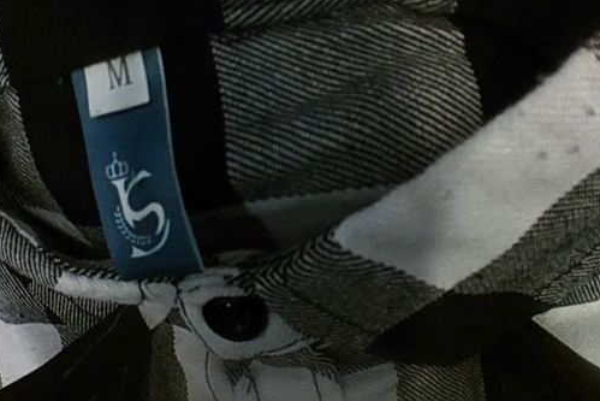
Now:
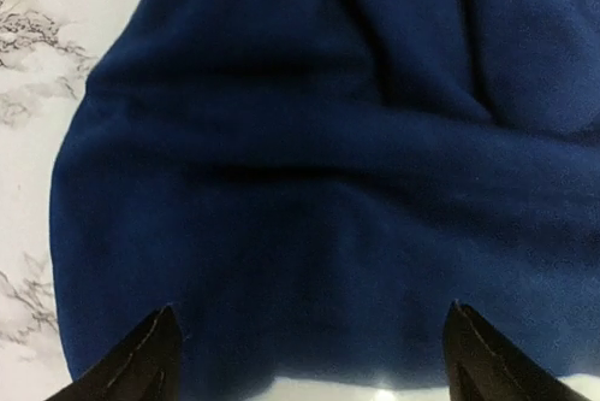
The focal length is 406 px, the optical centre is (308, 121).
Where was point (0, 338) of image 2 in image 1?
out of view
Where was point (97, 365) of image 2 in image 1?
on the gripper
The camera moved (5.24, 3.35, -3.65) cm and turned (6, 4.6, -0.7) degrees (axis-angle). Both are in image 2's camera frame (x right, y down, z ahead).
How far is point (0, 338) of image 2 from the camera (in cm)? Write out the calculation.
Same point in image 1: out of view, so can't triangulate
Depth by eye ≈ 13.3 cm
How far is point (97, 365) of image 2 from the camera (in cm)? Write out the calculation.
Same point in image 1: it moves with the camera, so can't triangulate
Depth by eye ≈ 6.3 cm
